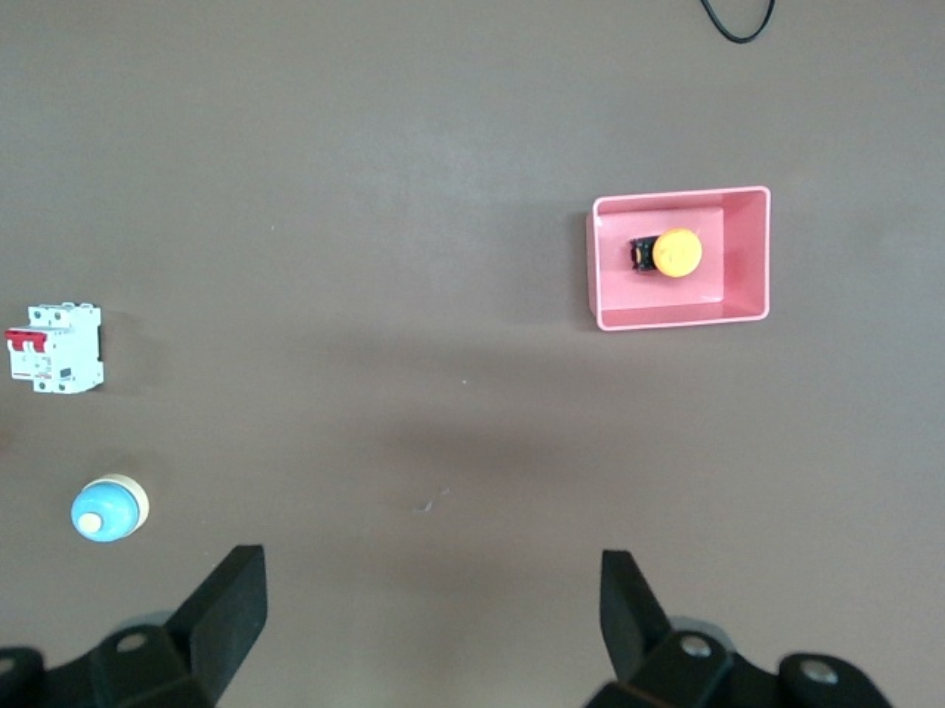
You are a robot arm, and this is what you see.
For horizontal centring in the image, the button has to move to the left.
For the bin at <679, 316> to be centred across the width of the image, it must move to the left.
